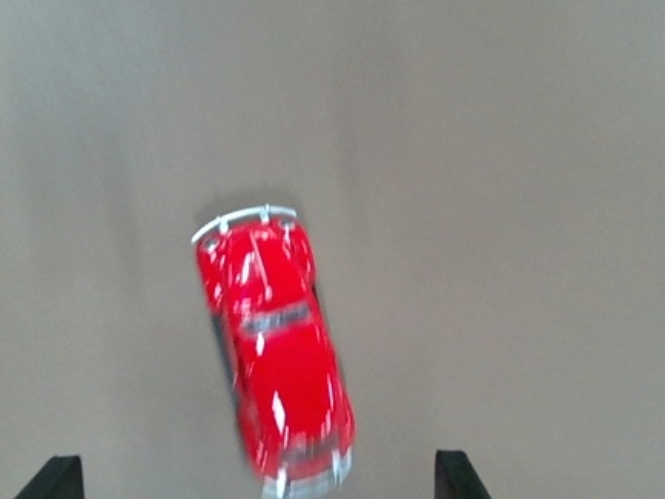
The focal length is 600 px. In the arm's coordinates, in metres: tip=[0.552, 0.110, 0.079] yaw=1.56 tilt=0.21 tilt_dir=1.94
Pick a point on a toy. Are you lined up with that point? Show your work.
Toy: pixel (272, 353)
Going straight down, the gripper lands at: (238, 395)
Error right in the picture ≈ 0.012 m
Error up in the picture ≈ 0.018 m
Picture right, in the arm's axes = (cos(yaw), sin(yaw)) = (cos(1.56), sin(1.56)) = (0.011, 1.000)
Picture up, in the arm's axes = (-sin(yaw), cos(yaw)) = (-1.000, 0.011)
Move = error right · picture right + error up · picture up = 0.012 · (0.011, 1.000) + 0.018 · (-1.000, 0.011) = (-0.018, 0.012) m
New position = tip + move = (0.552, 0.110) + (-0.018, 0.012) = (0.534, 0.122) m
Length of the move = √((-0.018)² + 0.012²) = 0.022 m
Lined up (within 0.02 m)? 0.022 ≥ 0.02, so no
